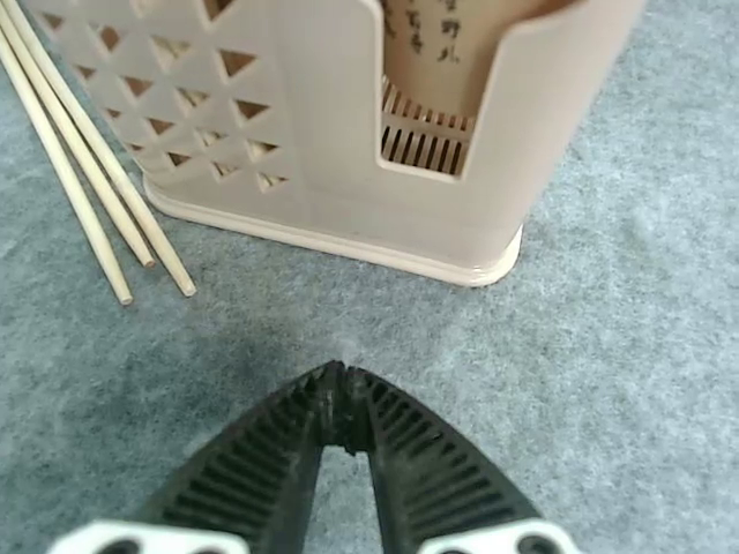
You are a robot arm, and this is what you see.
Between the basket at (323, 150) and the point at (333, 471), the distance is 9.5 cm.
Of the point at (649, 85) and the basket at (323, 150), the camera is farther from the point at (649, 85).
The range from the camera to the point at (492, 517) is 8.3 cm.
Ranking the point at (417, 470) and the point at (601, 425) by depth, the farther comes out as the point at (601, 425).
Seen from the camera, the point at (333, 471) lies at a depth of 15.8 cm.
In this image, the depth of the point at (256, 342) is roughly 17.5 cm.
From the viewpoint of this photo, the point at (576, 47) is 9.7 cm away.
